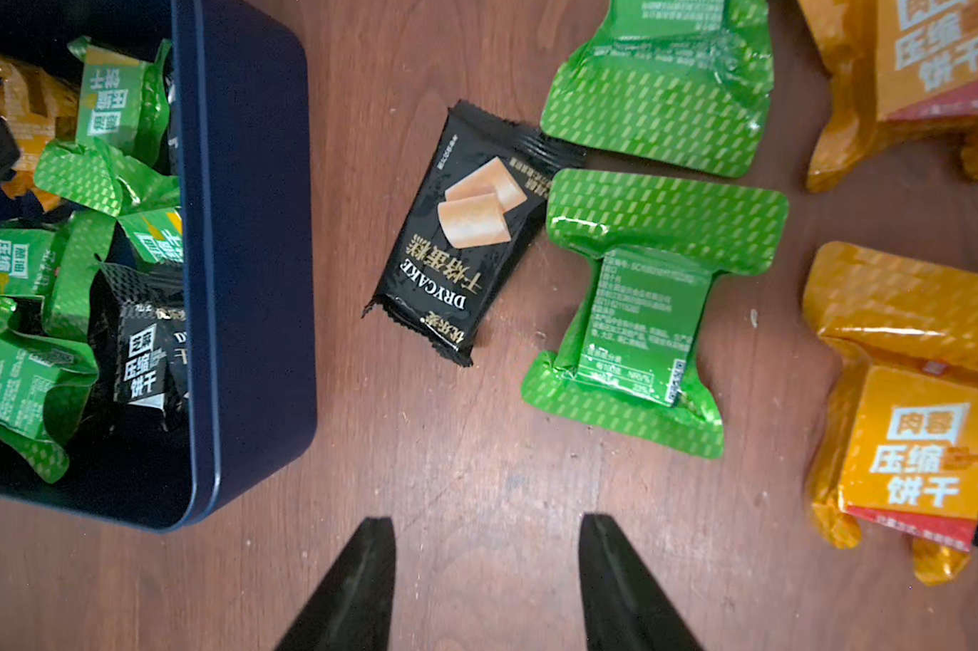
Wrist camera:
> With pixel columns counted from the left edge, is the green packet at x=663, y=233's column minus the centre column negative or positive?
positive
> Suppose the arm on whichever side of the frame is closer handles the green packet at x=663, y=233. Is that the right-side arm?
yes
